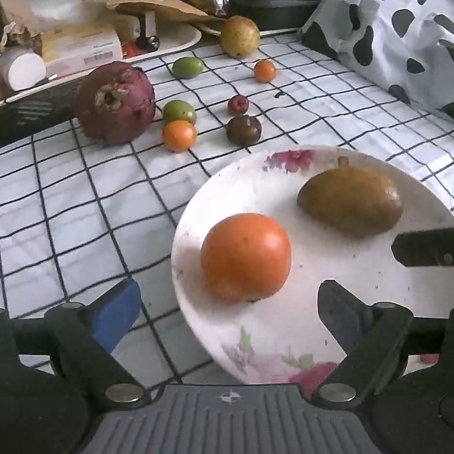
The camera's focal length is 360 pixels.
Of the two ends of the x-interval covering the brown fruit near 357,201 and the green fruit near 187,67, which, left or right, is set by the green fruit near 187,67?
left
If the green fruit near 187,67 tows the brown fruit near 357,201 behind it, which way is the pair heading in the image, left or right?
left
